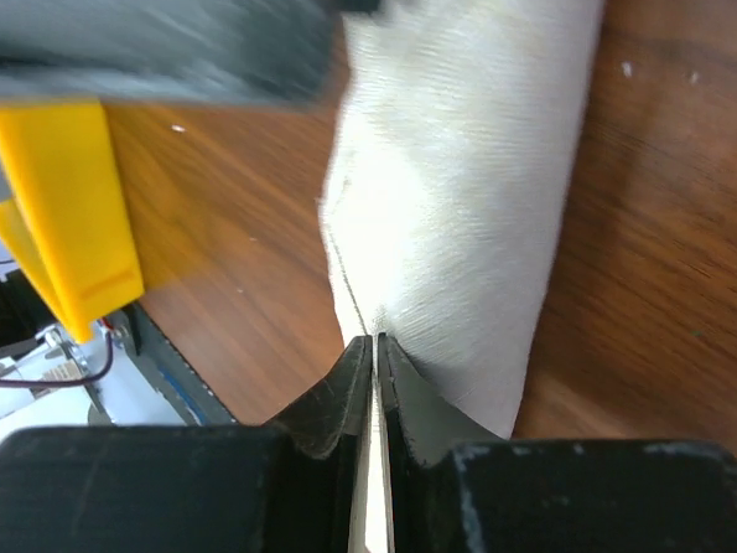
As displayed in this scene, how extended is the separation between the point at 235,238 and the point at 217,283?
5.3 cm

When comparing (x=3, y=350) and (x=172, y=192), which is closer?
(x=172, y=192)

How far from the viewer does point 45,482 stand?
32 mm

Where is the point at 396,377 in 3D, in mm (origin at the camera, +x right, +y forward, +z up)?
(6, 105, -22)

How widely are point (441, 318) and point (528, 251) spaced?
1.11 inches

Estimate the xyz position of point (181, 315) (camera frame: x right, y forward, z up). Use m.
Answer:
(-0.140, 0.367, -0.029)

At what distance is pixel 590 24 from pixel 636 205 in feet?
0.125

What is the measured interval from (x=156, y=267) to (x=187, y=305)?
4.2 centimetres

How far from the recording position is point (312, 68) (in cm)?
5.2

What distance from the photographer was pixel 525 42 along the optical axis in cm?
9.5

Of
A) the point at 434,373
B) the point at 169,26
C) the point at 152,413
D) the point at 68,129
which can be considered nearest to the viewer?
the point at 169,26

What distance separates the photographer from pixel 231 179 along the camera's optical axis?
0.225 m

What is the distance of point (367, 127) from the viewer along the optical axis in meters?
0.126

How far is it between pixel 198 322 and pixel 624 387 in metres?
0.290

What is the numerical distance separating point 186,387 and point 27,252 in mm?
178

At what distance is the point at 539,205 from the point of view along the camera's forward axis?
11.2 centimetres

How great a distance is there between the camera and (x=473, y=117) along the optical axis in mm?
106

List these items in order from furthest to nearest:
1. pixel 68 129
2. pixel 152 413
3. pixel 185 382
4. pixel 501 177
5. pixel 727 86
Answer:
pixel 152 413 > pixel 185 382 > pixel 68 129 > pixel 501 177 > pixel 727 86

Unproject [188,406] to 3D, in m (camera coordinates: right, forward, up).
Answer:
(-0.166, 0.450, -0.120)

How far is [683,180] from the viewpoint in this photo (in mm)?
95

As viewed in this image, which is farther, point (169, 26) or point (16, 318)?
point (16, 318)

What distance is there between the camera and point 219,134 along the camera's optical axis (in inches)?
8.48

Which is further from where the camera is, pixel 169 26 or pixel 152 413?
pixel 152 413
